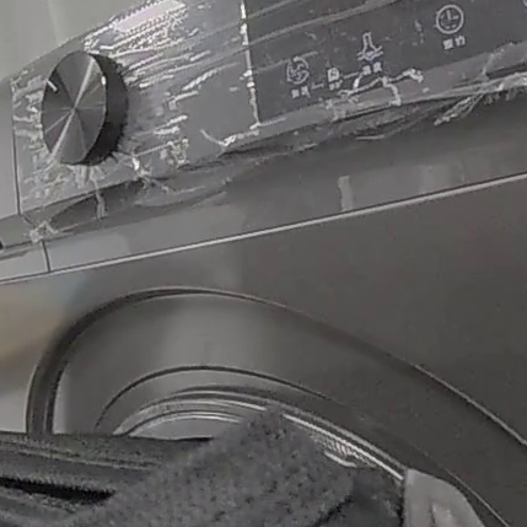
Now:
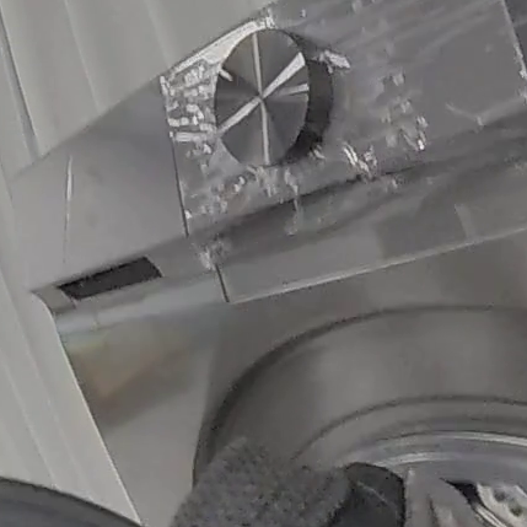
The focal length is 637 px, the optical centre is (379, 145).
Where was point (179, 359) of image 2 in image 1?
[16, 320]
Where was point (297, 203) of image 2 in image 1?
[99, 196]
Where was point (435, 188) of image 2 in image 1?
[196, 196]
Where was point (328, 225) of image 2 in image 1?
[121, 216]
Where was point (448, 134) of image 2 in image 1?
[202, 155]
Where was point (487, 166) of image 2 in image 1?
[231, 183]
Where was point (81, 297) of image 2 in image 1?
out of view
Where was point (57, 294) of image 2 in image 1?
out of view
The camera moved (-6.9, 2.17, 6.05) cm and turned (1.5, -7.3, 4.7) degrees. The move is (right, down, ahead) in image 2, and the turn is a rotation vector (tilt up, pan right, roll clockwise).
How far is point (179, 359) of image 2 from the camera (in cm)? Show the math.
In image 1: (16, 320)
Lens distortion: too large to triangulate
Estimated depth ≈ 36.1 cm
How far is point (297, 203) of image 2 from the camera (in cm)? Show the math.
In image 1: (99, 196)
Lens distortion: too large to triangulate
Estimated depth ≈ 28.4 cm
